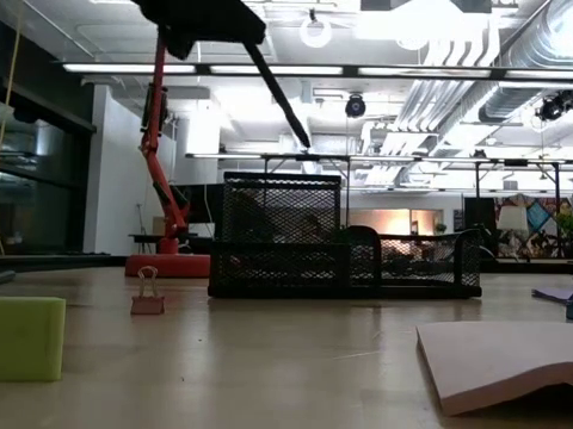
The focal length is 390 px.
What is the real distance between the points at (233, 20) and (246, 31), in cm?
1.5
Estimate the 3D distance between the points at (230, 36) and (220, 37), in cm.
1.2
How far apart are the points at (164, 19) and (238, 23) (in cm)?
7.5
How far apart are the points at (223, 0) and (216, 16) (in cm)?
1.5
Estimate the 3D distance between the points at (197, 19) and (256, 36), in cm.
5.2
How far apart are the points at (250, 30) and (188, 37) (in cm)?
6.5
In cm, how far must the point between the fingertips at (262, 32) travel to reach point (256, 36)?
0.7
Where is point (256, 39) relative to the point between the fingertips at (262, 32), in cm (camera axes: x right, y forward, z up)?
-0.6, 0.4, -0.5
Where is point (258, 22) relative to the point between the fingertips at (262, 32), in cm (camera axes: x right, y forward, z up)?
-0.1, -1.0, 0.5
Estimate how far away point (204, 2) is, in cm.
32.2
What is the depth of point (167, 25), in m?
0.364
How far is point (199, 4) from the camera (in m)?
0.317
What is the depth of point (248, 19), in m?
0.336
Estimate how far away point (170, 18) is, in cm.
35.2
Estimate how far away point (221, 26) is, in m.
0.334
